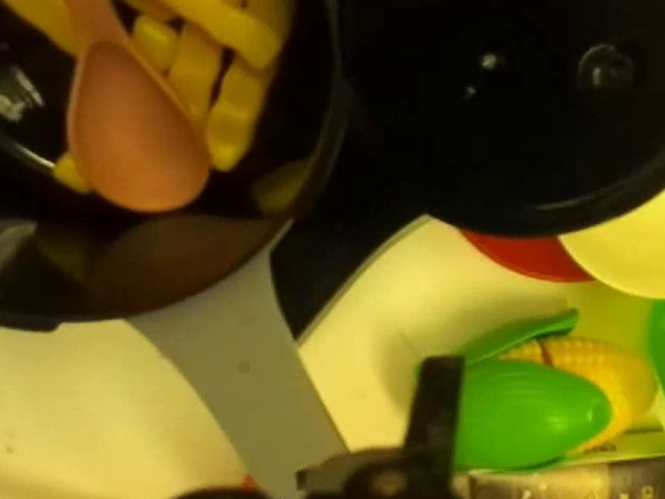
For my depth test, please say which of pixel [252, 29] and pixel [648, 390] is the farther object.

pixel [648, 390]

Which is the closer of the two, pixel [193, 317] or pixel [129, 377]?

pixel [193, 317]

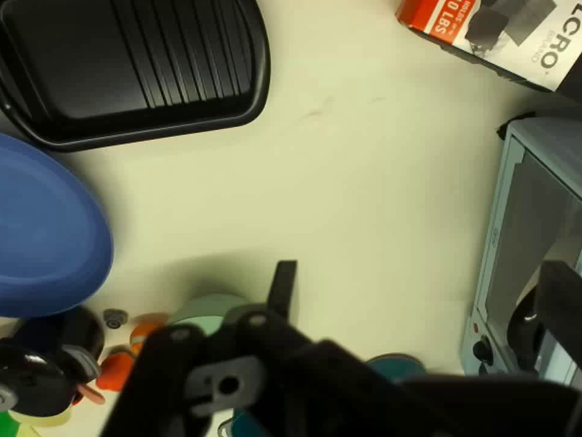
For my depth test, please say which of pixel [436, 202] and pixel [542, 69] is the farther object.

pixel [436, 202]

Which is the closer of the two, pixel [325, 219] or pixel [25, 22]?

pixel [25, 22]

